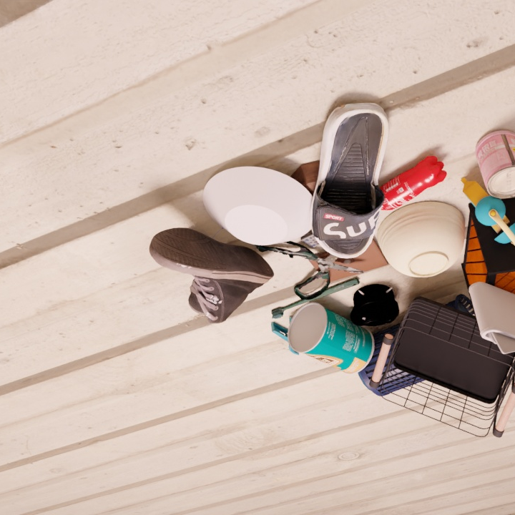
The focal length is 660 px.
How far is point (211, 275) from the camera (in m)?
0.979
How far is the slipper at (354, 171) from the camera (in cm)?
93.7
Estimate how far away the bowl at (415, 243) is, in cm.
109.3
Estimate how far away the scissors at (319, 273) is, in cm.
114.4
